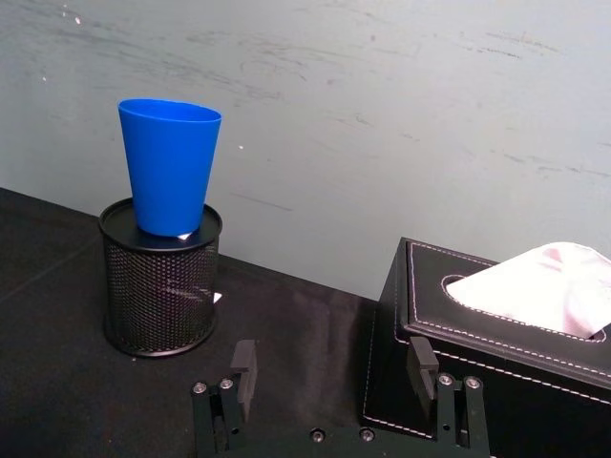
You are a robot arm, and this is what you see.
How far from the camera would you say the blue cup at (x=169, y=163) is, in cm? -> Looks like 22.7 cm.
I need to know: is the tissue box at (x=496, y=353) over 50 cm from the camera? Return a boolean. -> false
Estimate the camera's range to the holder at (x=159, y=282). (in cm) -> Roughly 25.0 cm.
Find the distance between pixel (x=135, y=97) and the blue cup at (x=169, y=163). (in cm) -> 53.1 cm
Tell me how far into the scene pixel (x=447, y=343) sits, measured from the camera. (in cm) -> Close to 21.8 cm.
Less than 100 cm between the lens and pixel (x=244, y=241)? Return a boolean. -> true
